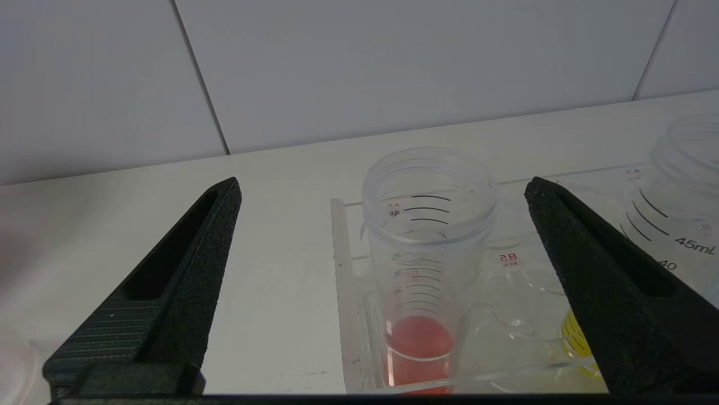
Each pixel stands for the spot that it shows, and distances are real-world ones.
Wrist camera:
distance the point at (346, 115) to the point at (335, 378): 226 millimeters
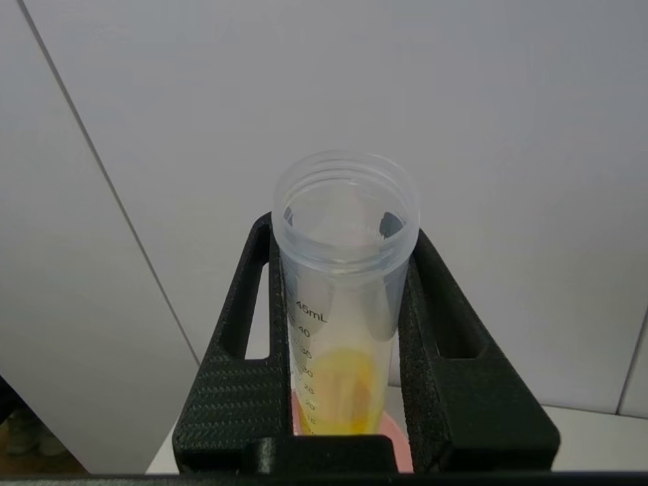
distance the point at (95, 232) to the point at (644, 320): 450 millimeters
